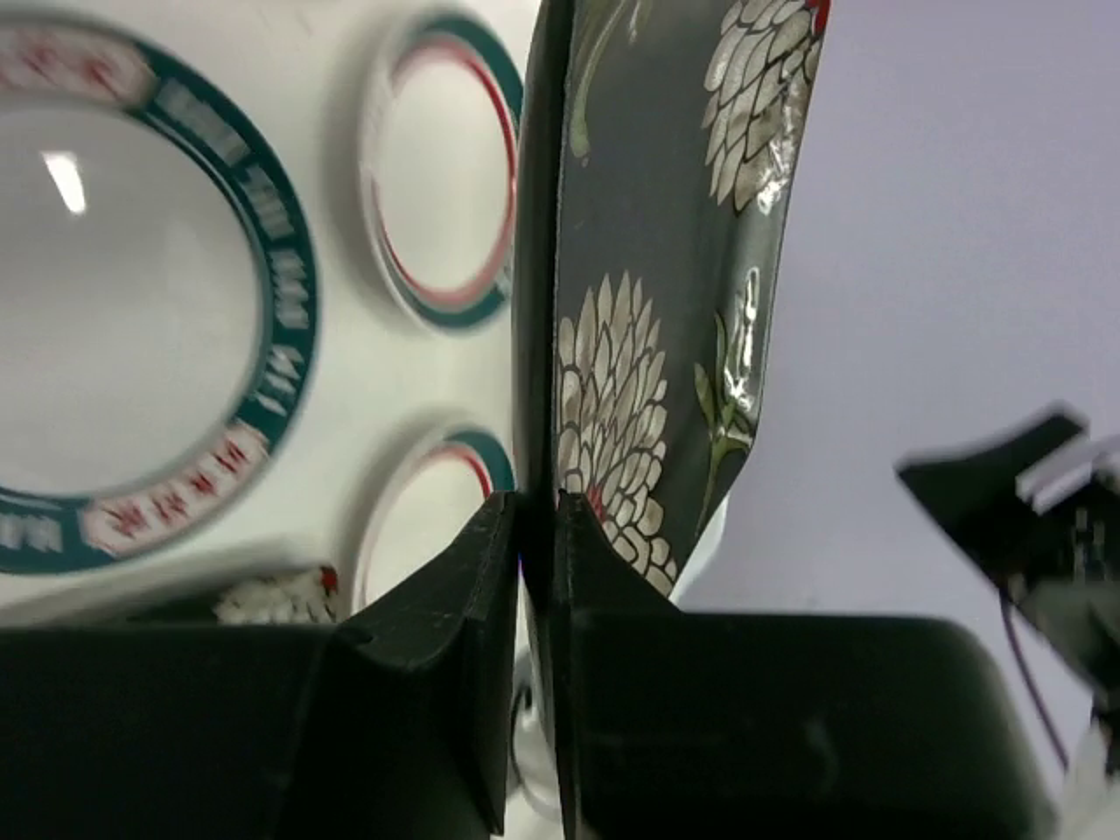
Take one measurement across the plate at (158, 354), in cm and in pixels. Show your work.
True size ≈ 19.8 cm
Edges: (159, 49), (159, 546)
Size in pixels = 546 - 49 = 497 px
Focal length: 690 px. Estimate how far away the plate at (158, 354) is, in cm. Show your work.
Depth = focal length * true size / size in pixels = 690 * 19.8 / 497 = 27.5 cm
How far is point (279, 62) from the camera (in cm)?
32.1
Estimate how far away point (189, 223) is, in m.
0.292
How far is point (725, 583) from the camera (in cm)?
90.0
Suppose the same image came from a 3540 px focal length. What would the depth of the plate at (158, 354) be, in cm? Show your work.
Depth = focal length * true size / size in pixels = 3540 * 19.8 / 497 = 141.0 cm
